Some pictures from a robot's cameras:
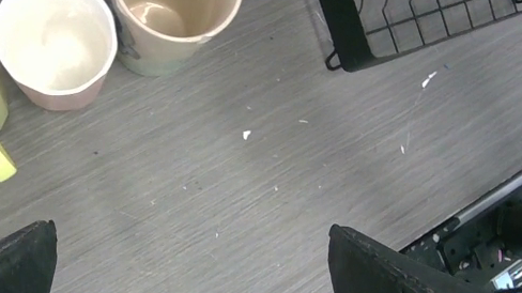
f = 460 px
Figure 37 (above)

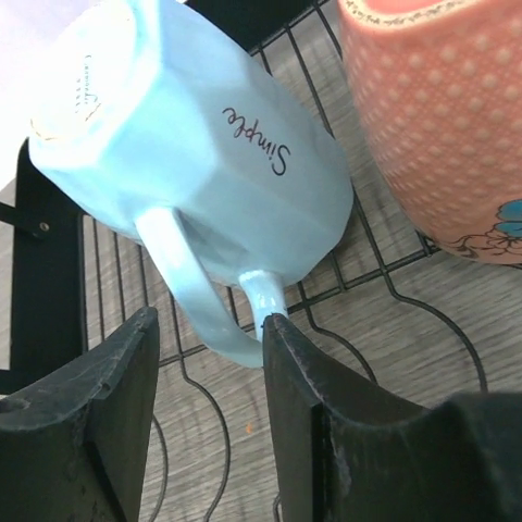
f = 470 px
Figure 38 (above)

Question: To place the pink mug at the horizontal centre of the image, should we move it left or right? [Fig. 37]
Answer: Right

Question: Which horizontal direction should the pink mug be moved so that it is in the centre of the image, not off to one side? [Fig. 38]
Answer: Left

